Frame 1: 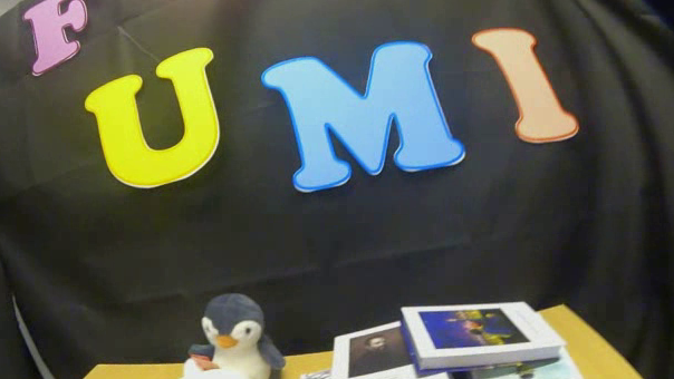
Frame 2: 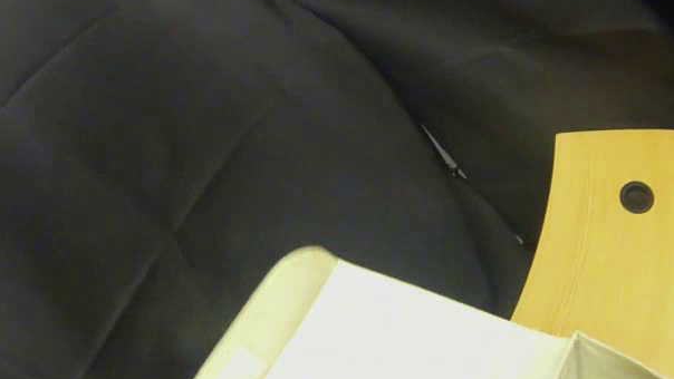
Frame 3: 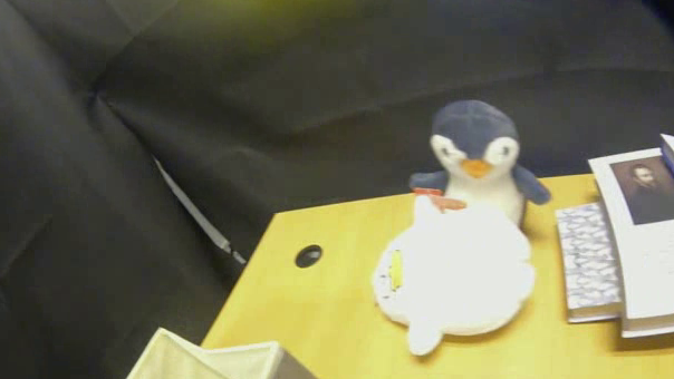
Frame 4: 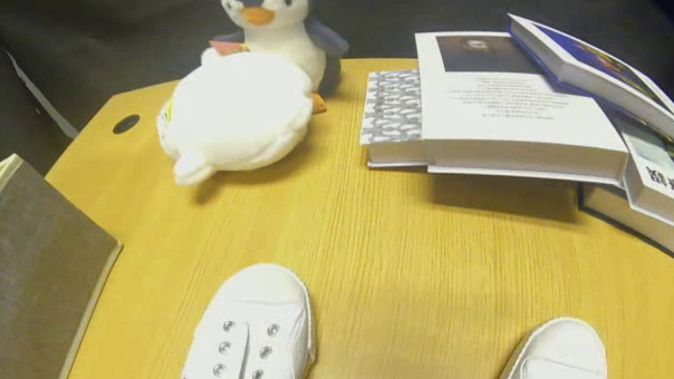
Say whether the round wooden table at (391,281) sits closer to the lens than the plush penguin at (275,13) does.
yes

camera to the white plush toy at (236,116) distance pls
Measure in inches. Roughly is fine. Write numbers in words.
thirteen inches

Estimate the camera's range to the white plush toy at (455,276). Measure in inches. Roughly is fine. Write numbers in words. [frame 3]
fourteen inches

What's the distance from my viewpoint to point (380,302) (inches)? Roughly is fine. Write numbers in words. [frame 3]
eighteen inches

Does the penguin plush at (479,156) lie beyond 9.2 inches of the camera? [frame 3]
yes

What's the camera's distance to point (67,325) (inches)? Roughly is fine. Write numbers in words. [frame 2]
seventeen inches

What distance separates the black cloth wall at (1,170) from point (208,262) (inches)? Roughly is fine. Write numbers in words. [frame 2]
seventeen inches

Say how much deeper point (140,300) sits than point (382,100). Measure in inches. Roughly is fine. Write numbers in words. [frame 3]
eight inches

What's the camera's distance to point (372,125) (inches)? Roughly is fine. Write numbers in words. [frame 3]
twenty-six inches

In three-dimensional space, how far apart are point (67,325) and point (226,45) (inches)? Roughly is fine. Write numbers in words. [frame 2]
twenty-six inches

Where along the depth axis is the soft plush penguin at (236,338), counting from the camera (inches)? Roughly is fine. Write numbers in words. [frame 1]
twenty inches

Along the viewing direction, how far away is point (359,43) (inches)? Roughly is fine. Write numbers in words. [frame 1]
twenty-seven inches

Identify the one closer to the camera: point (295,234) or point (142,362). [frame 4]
point (142,362)

